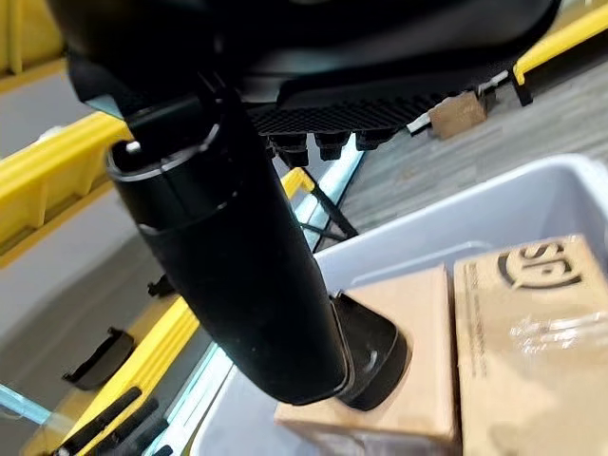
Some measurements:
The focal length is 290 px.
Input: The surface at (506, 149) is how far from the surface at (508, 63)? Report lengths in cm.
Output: Roughly 141.6cm.
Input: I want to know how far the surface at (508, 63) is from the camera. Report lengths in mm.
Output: Roughly 52mm.
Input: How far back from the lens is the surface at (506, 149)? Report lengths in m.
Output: Roughly 1.176m.
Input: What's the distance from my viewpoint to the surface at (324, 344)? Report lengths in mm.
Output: Roughly 76mm.
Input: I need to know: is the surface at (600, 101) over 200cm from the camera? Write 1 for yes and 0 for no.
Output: 0
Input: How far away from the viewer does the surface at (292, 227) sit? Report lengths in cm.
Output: Roughly 6.6cm.
